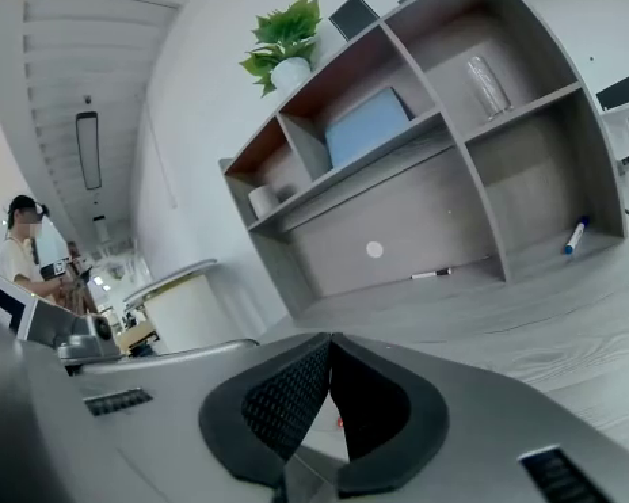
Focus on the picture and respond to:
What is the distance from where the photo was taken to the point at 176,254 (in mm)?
1719

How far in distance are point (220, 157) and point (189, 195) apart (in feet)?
1.639

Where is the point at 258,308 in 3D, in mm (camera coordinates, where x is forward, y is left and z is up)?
(1101, 308, -313)

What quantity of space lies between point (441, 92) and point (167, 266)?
274.6 cm

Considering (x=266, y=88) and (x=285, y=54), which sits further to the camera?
(x=266, y=88)

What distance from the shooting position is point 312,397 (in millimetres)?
92

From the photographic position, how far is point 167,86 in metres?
1.007

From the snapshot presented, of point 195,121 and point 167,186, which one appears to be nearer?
point 195,121

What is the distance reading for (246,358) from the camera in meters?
0.080

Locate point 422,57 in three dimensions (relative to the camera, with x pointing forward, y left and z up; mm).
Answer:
(302, -235, 430)

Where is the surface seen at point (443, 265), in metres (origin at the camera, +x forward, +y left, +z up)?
(0.466, -0.329, -0.040)

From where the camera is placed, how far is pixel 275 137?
549 mm

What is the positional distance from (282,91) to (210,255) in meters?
1.088

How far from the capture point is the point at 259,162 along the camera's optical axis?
666 millimetres

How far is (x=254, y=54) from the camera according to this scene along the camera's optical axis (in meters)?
0.381

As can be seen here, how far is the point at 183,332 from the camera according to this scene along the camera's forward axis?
0.722 m

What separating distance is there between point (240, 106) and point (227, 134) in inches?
5.87

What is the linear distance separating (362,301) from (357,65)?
596mm

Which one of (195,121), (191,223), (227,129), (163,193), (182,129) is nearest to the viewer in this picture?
(227,129)

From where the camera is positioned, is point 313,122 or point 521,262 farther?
point 313,122

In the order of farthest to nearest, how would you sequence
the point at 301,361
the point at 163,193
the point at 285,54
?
the point at 163,193 > the point at 285,54 > the point at 301,361

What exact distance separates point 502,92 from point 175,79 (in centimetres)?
164.1

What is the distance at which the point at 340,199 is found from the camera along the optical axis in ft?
1.820
